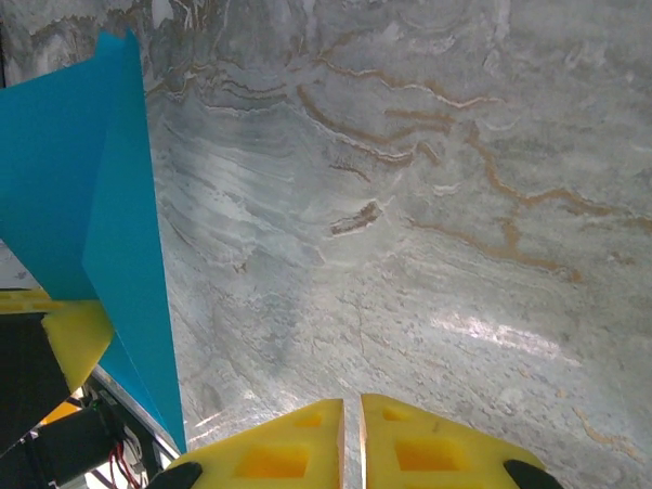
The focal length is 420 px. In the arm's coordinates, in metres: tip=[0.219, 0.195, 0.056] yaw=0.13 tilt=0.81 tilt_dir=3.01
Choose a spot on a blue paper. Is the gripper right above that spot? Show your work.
Blue paper: pixel (78, 202)
Going straight down, the gripper lands at: (458, 349)
Gap right in the image ≈ -0.140 m
Gap up in the image ≈ 0.038 m
Image right, in the arm's axes = (cos(yaw), sin(yaw)) = (cos(0.13), sin(0.13)) = (0.992, 0.130)
Image up, in the arm's axes = (-sin(yaw), cos(yaw)) = (-0.130, 0.992)
Move = gap right · image right + gap up · image up = -0.140 · (0.992, 0.130) + 0.038 · (-0.130, 0.992) = (-0.144, 0.019) m
Target = tip + move = (0.219, 0.195) + (-0.144, 0.019) = (0.075, 0.214) m
Distance to move = √((-0.144)² + 0.019²) = 0.145 m
Lined up (within 0.02 m)? 0.145 ≥ 0.02, so no
